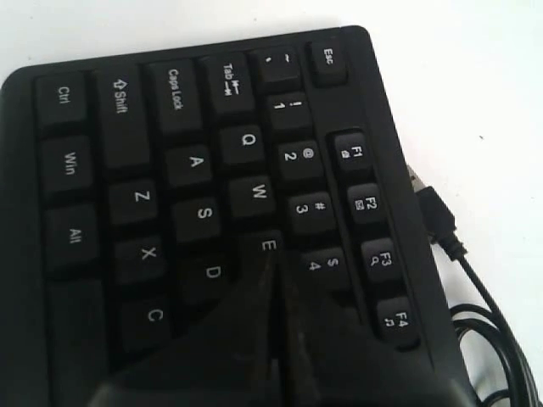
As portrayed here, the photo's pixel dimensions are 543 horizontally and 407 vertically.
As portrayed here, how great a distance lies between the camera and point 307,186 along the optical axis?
5.60 inches

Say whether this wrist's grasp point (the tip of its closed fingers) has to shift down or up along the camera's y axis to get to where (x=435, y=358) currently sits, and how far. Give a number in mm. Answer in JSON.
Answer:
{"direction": "down", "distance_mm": 20}

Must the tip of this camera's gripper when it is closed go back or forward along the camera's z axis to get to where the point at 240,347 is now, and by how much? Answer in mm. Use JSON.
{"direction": "back", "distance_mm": 52}

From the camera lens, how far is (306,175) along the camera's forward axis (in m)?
0.142

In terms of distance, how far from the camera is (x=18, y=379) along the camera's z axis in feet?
0.400

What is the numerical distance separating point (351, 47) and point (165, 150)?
0.265ft

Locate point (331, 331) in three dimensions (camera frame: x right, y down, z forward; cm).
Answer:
(1.0, 2.5, 7.3)

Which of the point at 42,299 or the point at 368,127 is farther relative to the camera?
the point at 368,127

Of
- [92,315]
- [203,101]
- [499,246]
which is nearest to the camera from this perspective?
[92,315]

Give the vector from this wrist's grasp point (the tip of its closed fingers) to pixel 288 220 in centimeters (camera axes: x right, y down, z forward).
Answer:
(0.4, -2.3, 1.8)

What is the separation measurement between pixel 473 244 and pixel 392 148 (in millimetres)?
54

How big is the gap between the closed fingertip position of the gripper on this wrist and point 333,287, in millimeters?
22

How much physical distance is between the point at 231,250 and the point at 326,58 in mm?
79

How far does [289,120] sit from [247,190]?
0.030m

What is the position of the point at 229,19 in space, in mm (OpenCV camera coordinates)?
(-18, -73, 182)

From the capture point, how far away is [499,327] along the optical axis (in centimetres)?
14.3

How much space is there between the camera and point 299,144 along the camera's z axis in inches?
5.70

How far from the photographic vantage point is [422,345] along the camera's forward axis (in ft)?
0.435

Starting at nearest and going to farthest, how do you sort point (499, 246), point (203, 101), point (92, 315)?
point (92, 315) < point (203, 101) < point (499, 246)

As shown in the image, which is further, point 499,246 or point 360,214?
point 499,246

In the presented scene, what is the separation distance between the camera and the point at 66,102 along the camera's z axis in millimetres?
142

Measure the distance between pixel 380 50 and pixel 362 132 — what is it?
0.188 ft

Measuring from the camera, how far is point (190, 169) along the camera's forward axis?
13.9 centimetres

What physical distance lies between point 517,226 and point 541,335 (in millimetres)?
42

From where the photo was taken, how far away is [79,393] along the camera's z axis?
0.393ft

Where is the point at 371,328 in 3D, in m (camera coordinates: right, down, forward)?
(0.031, 0.044, 0.131)
